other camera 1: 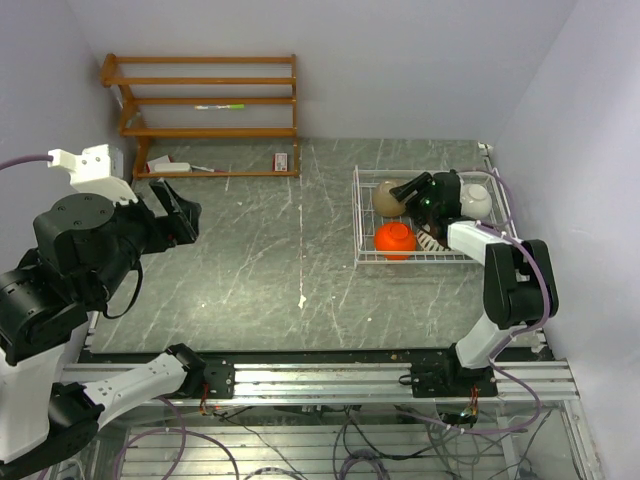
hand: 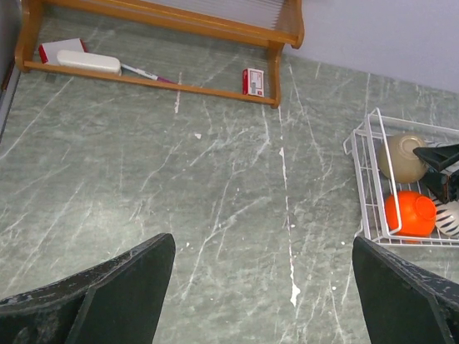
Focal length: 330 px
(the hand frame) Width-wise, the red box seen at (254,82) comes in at 46mm.
